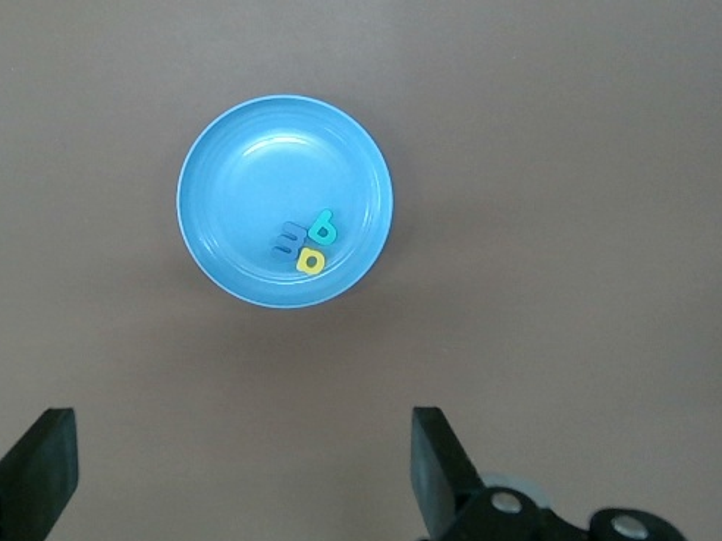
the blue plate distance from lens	53 cm
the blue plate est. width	20 cm
